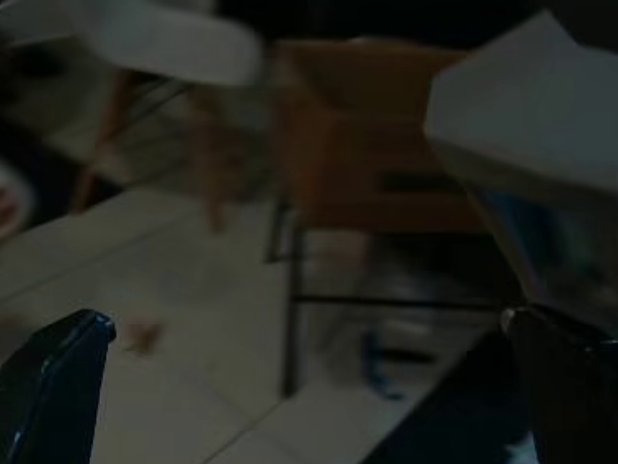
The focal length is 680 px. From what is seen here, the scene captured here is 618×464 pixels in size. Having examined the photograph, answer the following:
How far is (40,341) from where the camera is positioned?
0.089 metres

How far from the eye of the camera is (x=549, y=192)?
90 mm

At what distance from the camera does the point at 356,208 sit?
3.113ft

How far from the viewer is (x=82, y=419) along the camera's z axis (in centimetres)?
9.0

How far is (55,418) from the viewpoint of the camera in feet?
0.263

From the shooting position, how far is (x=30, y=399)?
76 mm

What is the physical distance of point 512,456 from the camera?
114.2 centimetres

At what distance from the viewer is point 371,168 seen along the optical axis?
0.917m
